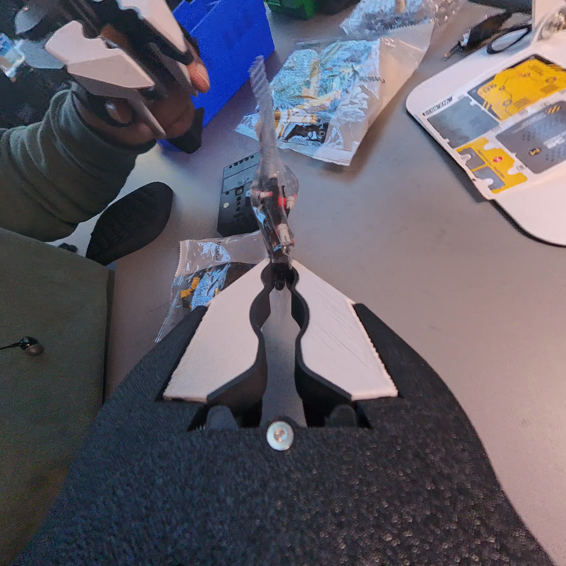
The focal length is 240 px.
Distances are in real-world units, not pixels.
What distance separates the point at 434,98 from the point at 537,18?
7.8 centimetres

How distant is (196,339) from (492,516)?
0.081 meters

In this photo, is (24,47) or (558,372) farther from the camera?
(24,47)

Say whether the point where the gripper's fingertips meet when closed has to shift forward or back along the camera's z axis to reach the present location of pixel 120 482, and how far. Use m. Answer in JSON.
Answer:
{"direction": "back", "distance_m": 0.108}

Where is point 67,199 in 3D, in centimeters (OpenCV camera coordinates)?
(-30.2, -11.8, 33.3)

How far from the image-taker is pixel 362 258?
20.6cm

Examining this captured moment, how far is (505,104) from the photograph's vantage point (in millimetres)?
197

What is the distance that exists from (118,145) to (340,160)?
24.7cm

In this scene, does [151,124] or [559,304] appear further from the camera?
[151,124]

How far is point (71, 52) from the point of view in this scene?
13.5 cm

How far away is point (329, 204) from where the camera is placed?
0.246 m

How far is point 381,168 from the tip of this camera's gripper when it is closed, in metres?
0.163

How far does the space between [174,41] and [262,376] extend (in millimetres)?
164

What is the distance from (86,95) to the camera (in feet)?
0.660

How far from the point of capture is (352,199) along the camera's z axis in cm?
23.6

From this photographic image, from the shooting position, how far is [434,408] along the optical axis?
0.061 meters

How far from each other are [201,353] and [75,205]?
0.409 m

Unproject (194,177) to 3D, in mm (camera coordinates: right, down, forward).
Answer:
(-143, -171, 384)

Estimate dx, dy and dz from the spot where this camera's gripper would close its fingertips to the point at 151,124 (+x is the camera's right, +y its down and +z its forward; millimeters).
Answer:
(-93, -97, 14)

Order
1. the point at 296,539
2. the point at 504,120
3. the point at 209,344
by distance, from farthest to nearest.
the point at 504,120 > the point at 209,344 > the point at 296,539

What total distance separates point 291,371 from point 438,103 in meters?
0.291

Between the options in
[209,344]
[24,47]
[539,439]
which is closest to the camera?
[209,344]

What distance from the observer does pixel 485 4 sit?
0.878 ft

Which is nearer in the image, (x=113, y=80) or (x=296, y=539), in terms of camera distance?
(x=296, y=539)

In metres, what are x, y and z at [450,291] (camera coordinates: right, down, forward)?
(0.118, 0.006, 0.168)

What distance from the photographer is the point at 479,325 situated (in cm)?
15.3

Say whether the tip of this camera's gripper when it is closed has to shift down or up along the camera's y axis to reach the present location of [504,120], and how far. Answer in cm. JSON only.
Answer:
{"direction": "up", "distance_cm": 11.8}
